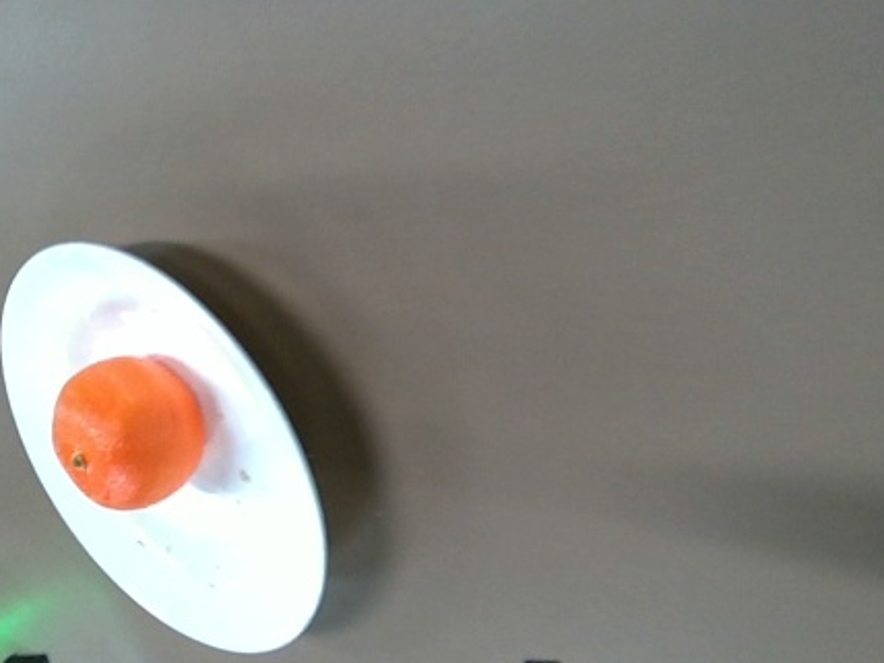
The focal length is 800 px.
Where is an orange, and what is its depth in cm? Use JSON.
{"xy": [127, 420], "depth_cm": 35.3}
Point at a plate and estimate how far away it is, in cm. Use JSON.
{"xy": [224, 558], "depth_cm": 42.6}
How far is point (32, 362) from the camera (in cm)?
43.0
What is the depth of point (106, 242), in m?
0.397
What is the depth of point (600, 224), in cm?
24.3
